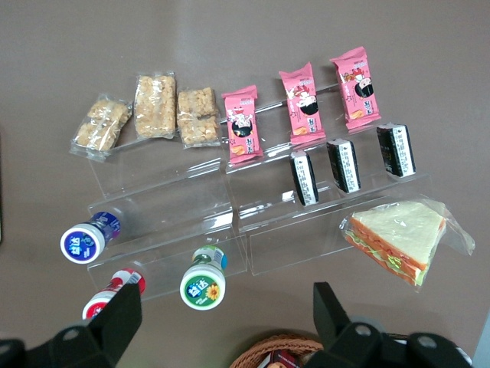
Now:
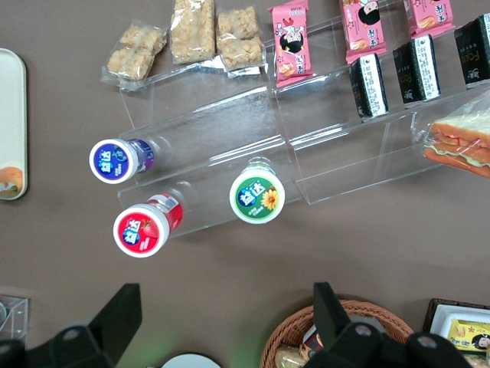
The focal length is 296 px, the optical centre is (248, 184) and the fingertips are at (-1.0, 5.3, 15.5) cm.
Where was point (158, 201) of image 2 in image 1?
[122, 281]
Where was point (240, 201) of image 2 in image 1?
[189, 293]
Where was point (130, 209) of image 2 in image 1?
[97, 299]
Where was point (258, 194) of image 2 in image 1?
[203, 288]
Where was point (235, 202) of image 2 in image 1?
[184, 294]
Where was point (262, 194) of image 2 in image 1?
[206, 288]
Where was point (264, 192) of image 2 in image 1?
[208, 287]
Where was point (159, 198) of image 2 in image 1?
[123, 277]
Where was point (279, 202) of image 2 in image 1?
[220, 294]
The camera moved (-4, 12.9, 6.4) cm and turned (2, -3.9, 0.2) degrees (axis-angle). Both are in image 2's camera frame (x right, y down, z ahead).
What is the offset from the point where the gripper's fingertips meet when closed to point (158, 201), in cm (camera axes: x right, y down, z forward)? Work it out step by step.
Same point in image 1: (122, 281)
Lens distortion: small
Corrected for the turn = (122, 281) rotated by (-2, 3.9, -0.2) degrees = (144, 290)
Disparity in y = 290 - 201 = 89 px
Pixels from centre = 290 - 184 = 106 px
Depth = (focal length * move down - pixels from centre * move ahead) / disparity = (296 * 12.9 - 106 * 6.4) / 89 = (3818.4 - 678.4) / 89 = 3140 / 89 = 35.3 cm
Right of the camera = (x - centre x) * depth / focal length = (158 - 248) * 35.3 / 296 = -10.7 cm
Down from the camera = (y - centre y) * depth / focal length = (201 - 184) * 35.3 / 296 = 2.0 cm
Offset = (right, down, depth) - fingertips = (-10.7, 2.0, 35.3) - (-1.0, 5.3, 15.5) = (-9.7, -3.3, 19.8) cm
Between the fingers? no
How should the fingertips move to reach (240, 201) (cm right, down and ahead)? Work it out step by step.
Same point in image 1: (189, 293)
Lens distortion: small
Corrected for the turn = (189, 293) rotated by (-2, 3.9, -0.2) degrees = (209, 304)
Disparity in y = 304 - 201 = 103 px
Pixels from centre = 304 - 184 = 120 px
Depth = (focal length * move down - pixels from centre * move ahead) / disparity = (296 * 12.9 - 120 * 6.4) / 103 = (3818.4 - 768) / 103 = 3050.4 / 103 = 29.6 cm
Right of the camera = (x - centre x) * depth / focal length = (240 - 248) * 29.6 / 296 = -0.8 cm
Down from the camera = (y - centre y) * depth / focal length = (201 - 184) * 29.6 / 296 = 1.7 cm
Offset = (right, down, depth) - fingertips = (-0.8, 1.7, 29.6) - (-1.0, 5.3, 15.5) = (0.2, -3.6, 14.1) cm
Between the fingers? no
